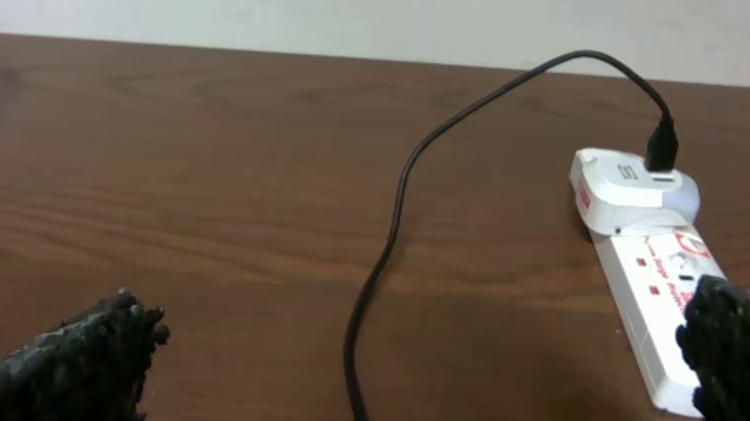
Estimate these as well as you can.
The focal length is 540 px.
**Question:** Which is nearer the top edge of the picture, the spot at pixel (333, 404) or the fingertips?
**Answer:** the fingertips

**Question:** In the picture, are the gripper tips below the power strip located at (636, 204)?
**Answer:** yes

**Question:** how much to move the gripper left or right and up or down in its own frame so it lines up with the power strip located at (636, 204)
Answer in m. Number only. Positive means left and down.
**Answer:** [-0.138, 0.096]

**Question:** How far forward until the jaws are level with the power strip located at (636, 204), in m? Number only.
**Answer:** 0.204

